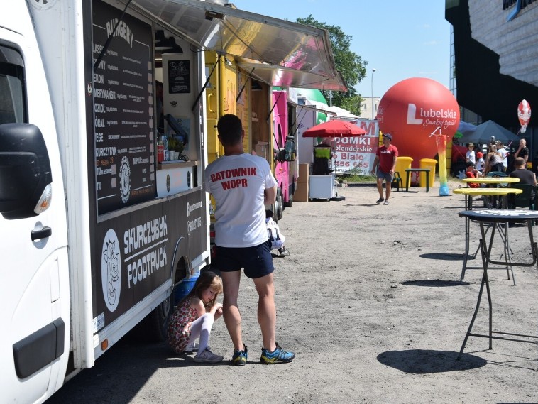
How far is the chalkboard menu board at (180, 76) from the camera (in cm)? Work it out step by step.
Edges: (179, 60), (179, 93)
True size ≈ 32.9 cm
Size in pixels = 93 − 60 = 33 px
Focal length ≈ 740 px
Depth = focal length × true size ÷ size in pixels = 740 × 32.9 ÷ 33 = 737.8 cm
